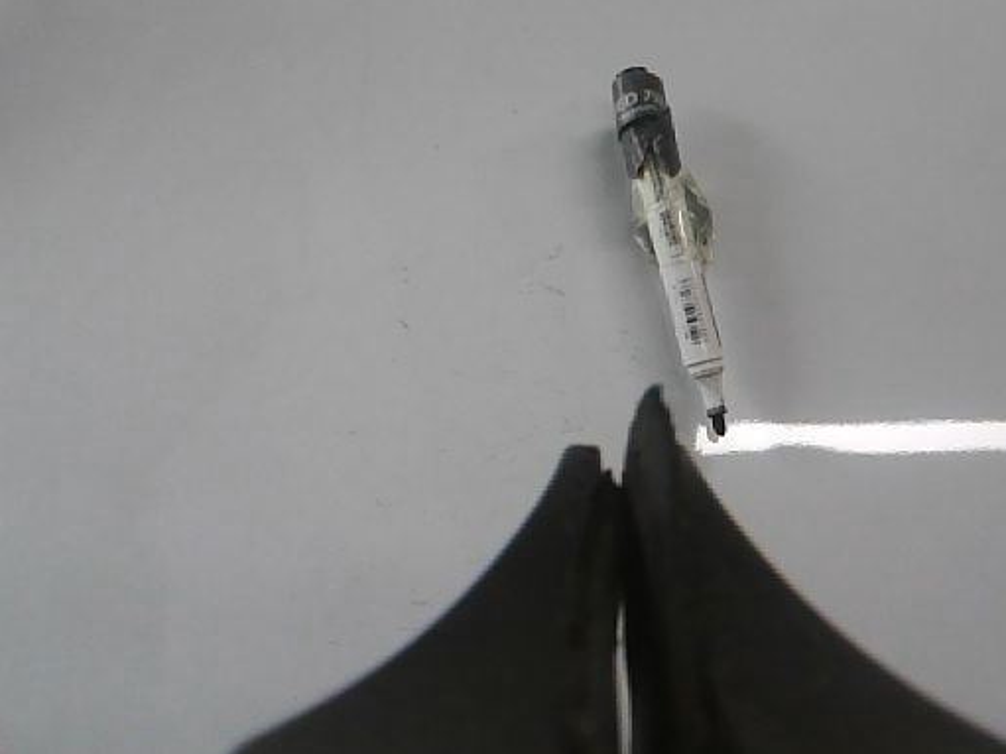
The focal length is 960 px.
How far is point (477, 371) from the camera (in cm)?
35.8
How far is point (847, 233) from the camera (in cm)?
36.9
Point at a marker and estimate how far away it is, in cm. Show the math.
Pixel: (670, 203)
Endpoints: (646, 69), (703, 403)
Apparent size = sqrt((703 - 646)^2 + (403 - 69)^2) = 339 px
Real size: about 12.3 cm
Distance = focal length * real size / apparent size = 960 * 12.3 / 339 = 34.8 cm
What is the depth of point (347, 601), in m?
0.340
